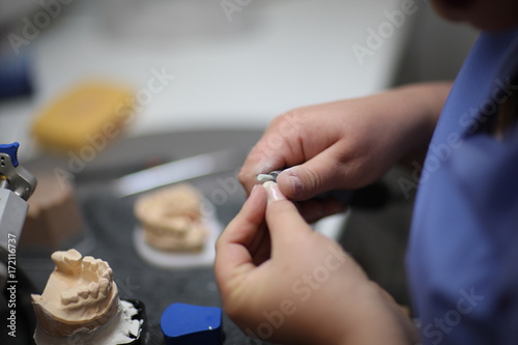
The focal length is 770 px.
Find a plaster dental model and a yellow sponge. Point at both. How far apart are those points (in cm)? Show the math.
Plaster dental model: pixel (83, 305), depth ≈ 48.5 cm
Yellow sponge: pixel (85, 116), depth ≈ 84.0 cm
Offset in the image plane ≈ 16.5 cm
Depth offset = 84.0 - 48.5 = 35.5 cm
Straight-line distance = √(offset in the image plane² + depth offset²) = √(16.5² + 35.5²) = 39.1 cm
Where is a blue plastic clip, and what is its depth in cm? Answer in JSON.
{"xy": [192, 324], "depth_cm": 50.3}
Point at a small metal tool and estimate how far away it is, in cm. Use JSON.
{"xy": [177, 172], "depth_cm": 78.2}
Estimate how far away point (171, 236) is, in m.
0.658
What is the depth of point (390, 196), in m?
0.776
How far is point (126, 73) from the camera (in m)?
0.959
